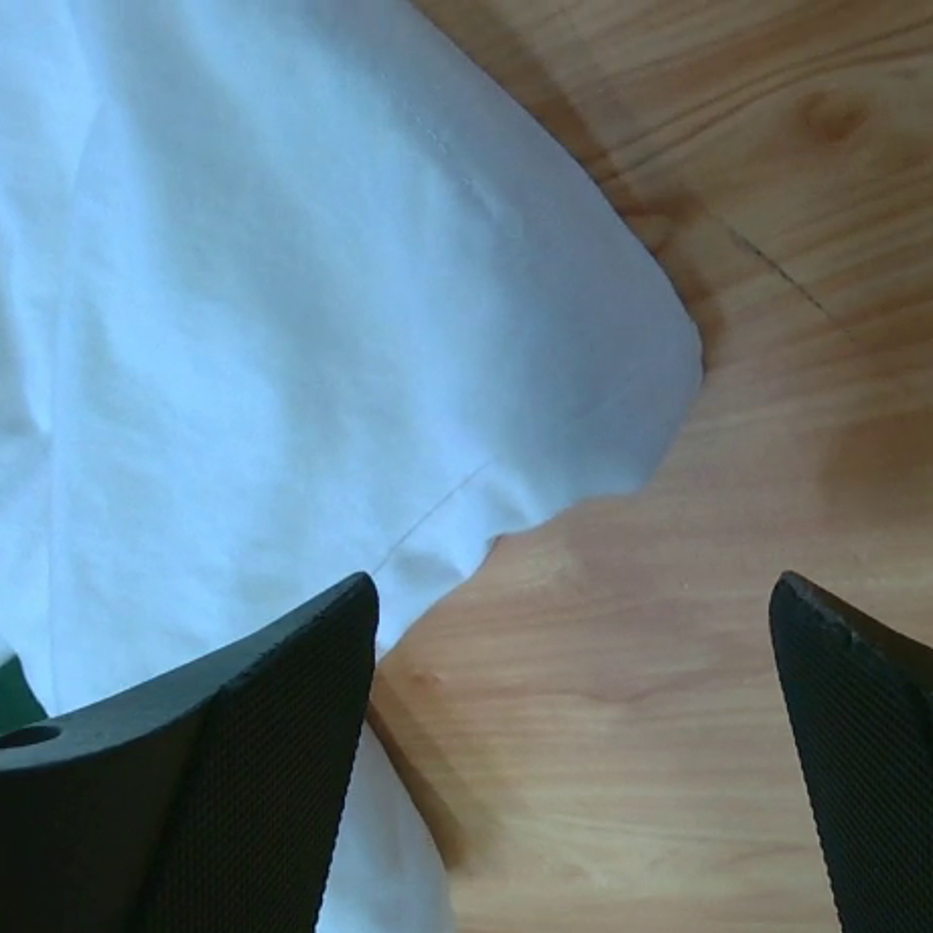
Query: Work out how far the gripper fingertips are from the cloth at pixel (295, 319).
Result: Roughly 7.8 centimetres.
